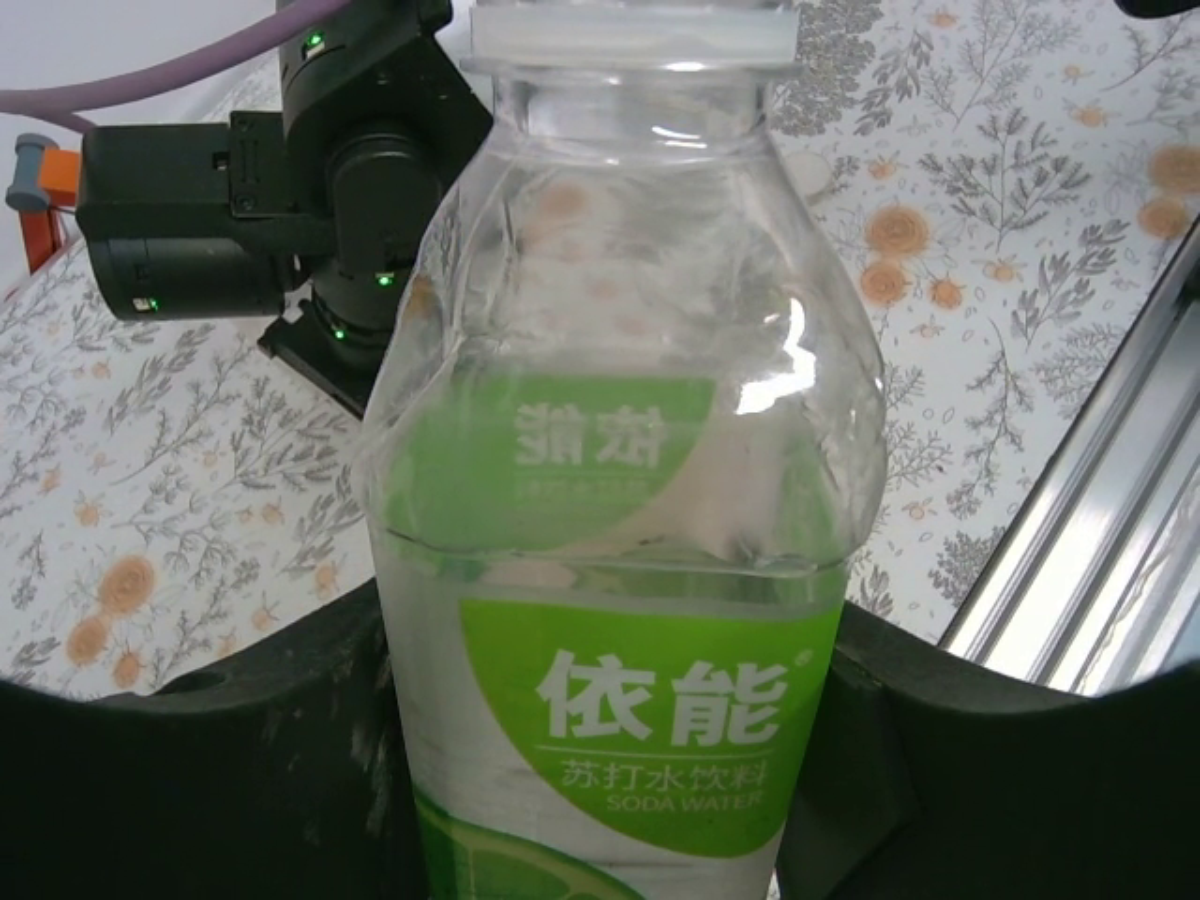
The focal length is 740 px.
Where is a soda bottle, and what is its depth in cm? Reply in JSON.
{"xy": [623, 460], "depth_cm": 6.9}
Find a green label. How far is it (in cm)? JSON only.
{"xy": [668, 722], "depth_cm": 7.6}
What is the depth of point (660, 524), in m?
0.07
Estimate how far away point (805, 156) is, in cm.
51.8
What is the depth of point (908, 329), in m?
0.46
